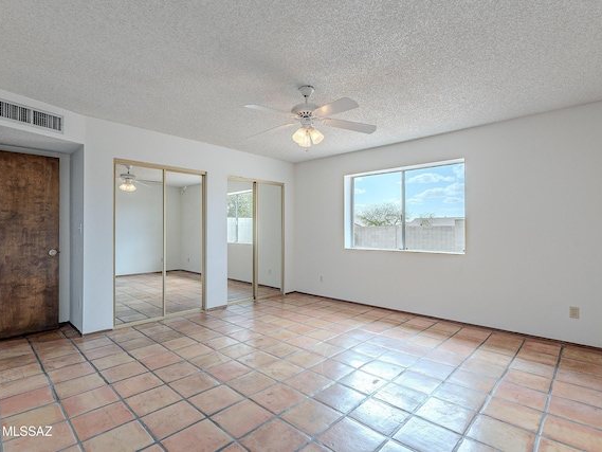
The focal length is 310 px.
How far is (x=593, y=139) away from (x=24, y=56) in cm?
531

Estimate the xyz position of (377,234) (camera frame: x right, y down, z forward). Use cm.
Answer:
(127, 14, 521)

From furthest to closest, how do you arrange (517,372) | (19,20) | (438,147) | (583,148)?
(438,147)
(583,148)
(517,372)
(19,20)

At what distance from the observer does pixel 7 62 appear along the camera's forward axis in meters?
2.48

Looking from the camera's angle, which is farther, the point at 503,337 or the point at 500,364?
the point at 503,337

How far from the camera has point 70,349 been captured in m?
3.26

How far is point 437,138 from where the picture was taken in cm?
442

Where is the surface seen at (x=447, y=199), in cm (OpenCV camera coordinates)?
(207, -38, 443)

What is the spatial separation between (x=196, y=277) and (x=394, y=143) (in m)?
3.74

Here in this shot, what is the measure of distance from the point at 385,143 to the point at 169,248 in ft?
12.0

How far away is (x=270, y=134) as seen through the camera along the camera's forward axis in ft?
14.2

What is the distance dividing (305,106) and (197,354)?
105 inches

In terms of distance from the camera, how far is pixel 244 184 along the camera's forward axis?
5636 millimetres

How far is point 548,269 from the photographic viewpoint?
140 inches

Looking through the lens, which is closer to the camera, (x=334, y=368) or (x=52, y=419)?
(x=52, y=419)

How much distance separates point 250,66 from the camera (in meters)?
2.53

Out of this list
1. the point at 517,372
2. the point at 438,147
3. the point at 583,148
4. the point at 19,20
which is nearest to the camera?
the point at 19,20

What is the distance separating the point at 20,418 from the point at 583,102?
222 inches

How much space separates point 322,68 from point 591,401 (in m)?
3.28

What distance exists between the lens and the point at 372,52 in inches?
92.1

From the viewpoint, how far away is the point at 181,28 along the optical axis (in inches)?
81.1

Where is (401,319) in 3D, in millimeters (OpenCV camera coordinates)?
(1432, 1329, 4458)

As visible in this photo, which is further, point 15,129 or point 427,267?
point 427,267
